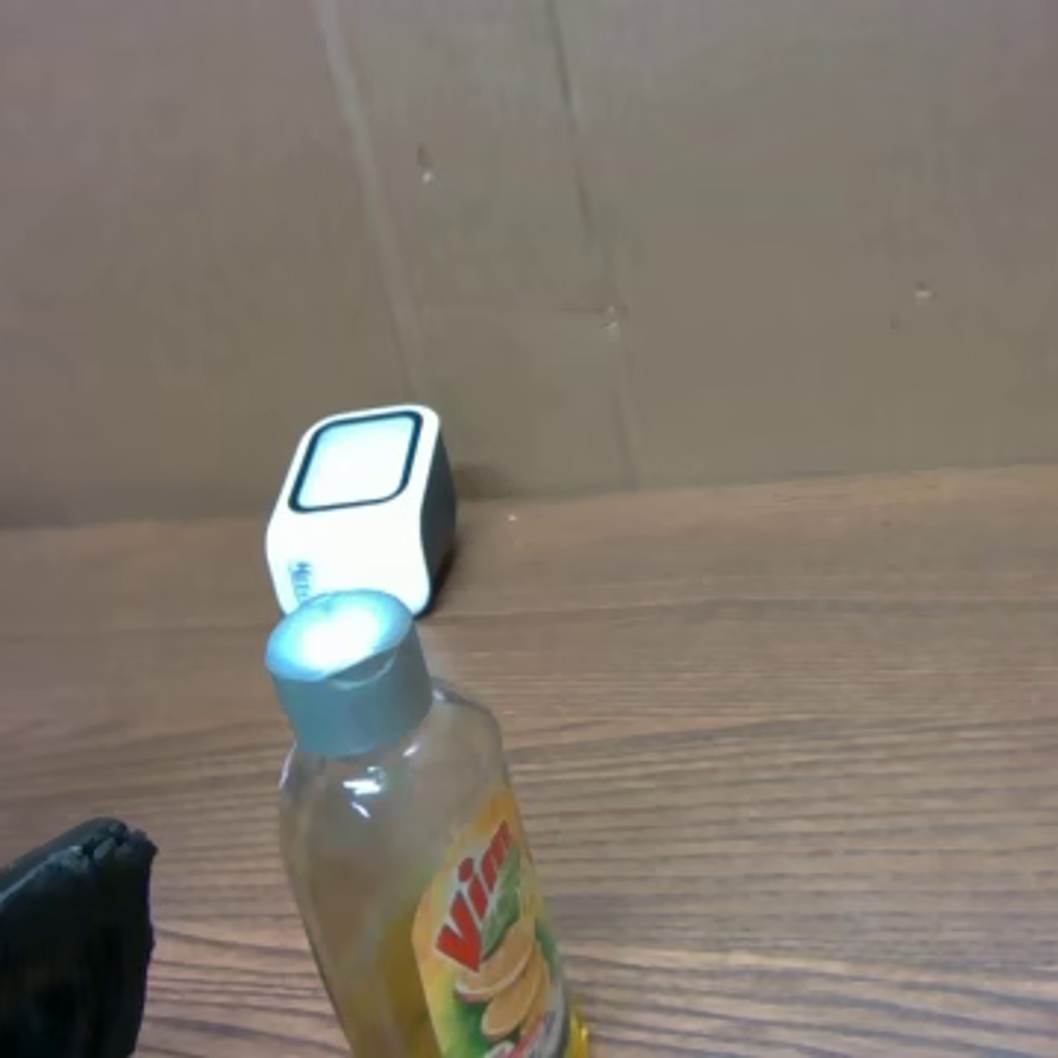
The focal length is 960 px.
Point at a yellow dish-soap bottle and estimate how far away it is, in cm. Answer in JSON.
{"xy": [404, 827], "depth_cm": 21.2}
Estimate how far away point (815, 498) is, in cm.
60.0
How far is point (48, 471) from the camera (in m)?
0.777
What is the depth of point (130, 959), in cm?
9.2
